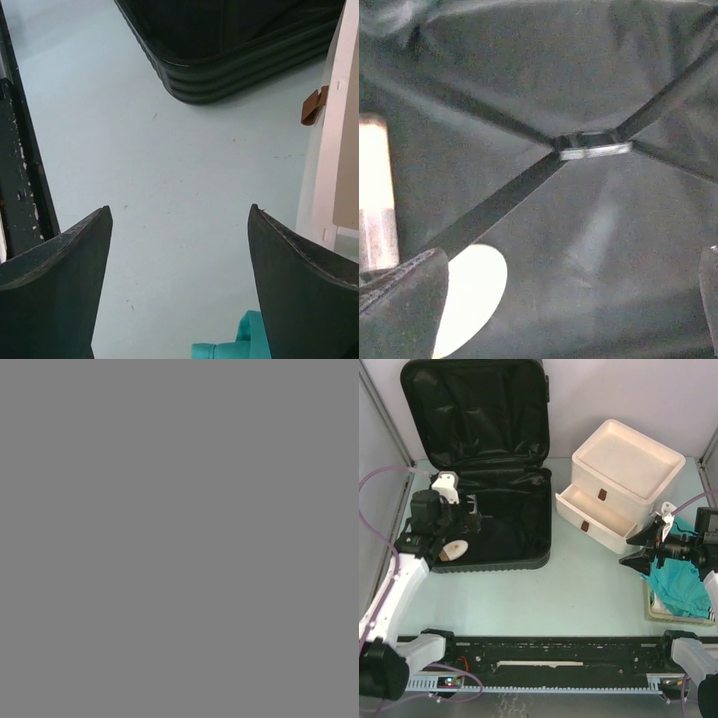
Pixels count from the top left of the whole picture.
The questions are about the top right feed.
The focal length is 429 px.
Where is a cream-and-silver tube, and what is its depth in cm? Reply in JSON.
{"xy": [371, 209], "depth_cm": 31.6}
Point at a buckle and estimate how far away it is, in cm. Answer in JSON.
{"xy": [592, 147], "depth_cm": 26.8}
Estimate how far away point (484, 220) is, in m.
0.262
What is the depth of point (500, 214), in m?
0.261
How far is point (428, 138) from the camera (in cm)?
35.3
